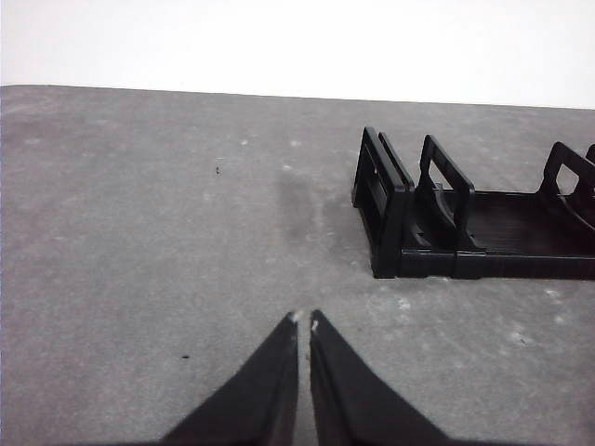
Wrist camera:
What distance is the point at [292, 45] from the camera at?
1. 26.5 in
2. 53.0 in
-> 1
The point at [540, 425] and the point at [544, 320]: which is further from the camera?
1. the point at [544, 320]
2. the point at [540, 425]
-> 1
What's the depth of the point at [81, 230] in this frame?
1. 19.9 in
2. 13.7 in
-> 2
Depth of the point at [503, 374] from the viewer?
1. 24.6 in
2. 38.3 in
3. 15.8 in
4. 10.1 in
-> 4
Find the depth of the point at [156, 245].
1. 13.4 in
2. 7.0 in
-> 1
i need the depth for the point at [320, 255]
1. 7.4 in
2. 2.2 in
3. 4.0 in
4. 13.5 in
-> 4
